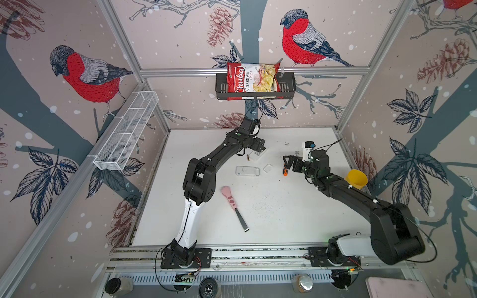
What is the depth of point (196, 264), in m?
0.726
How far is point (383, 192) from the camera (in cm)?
88.7
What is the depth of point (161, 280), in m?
0.703
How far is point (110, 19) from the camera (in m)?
0.751
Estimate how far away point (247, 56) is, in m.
0.931
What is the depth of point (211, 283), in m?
0.603
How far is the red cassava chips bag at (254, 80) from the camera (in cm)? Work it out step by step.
Edge pixels: (254, 62), (254, 99)
True size ≈ 17.4 cm
Apparent size = 99 − 62 = 37 px
Focal length ≈ 180 px
Distance from the camera = focal length × true size ÷ apparent size = 180 × 17.4 ÷ 37 = 84.6 cm
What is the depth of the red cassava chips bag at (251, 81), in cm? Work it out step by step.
Edge pixels: (226, 81), (276, 81)
True size ≈ 25.0 cm
Apparent size = 276 − 226 = 50 px
Distance from the camera = focal length × true size ÷ apparent size = 180 × 25.0 ÷ 50 = 90.0 cm
